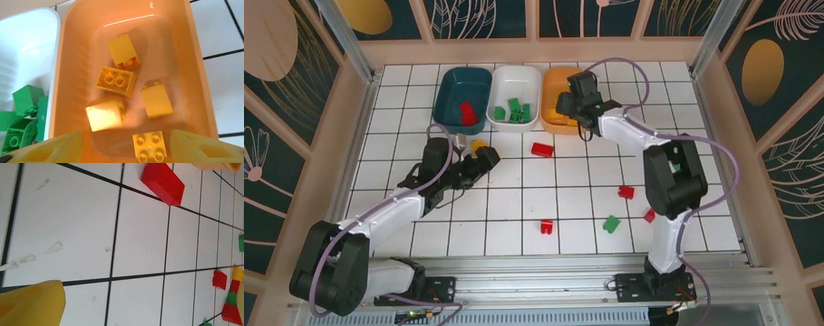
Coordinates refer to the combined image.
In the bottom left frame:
1. Tell me if the tool tip is pointed at the loose red brick seen at (162, 182) with no more than 3 centimetres of miss. Reply YES or NO.
YES.
2. find the forward offset of the loose red brick seen at (162, 182) from the fingertips along the gripper's pointing direction
[cm]
~17.3 centimetres.
